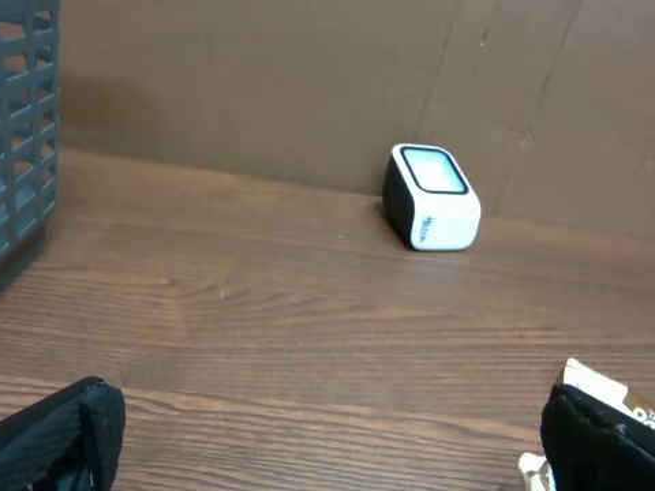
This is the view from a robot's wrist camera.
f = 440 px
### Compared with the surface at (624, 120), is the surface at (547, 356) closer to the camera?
yes

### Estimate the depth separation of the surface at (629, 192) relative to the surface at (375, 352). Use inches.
11.5 inches

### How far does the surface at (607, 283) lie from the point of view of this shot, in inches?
20.4 inches

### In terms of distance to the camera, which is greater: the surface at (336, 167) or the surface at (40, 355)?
the surface at (336, 167)

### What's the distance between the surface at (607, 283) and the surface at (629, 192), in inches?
8.3 inches

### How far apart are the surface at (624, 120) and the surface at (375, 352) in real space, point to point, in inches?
19.8 inches

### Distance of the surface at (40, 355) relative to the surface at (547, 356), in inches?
15.6 inches

